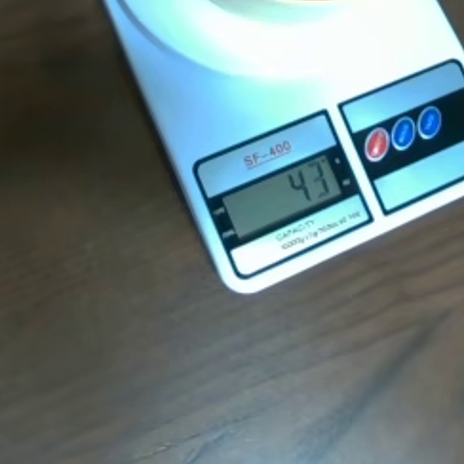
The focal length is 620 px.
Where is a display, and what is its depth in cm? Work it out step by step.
Pixel: (303, 187)
Opposite edges: (230, 219), (334, 173)
Apparent span = √((334 - 230)² + (219 - 173)²) = 114 px
Actual span ≈ 5.2 cm
Depth = focal length × actual span / apparent span = 620 × 5.2 / 114 = 28.3 cm
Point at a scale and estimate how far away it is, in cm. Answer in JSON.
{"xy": [326, 120], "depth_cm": 28.2}
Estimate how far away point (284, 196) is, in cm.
27.5
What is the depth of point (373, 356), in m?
0.280
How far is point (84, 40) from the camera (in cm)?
30.0
